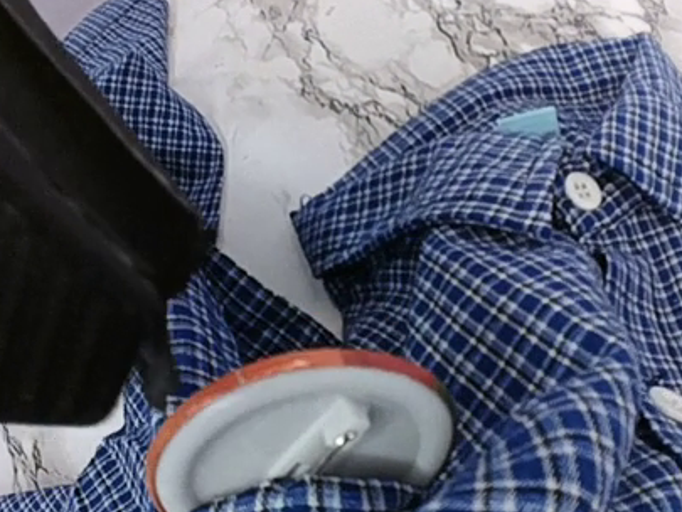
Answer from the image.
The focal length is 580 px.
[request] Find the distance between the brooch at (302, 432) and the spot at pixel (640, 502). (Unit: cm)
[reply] 6.0
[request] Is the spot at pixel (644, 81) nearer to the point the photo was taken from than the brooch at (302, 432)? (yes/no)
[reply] No
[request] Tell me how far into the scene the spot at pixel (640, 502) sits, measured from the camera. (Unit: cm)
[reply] 8.3
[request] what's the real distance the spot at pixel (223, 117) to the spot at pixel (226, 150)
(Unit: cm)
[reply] 2.4
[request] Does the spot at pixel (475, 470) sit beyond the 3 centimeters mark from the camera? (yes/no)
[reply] Yes
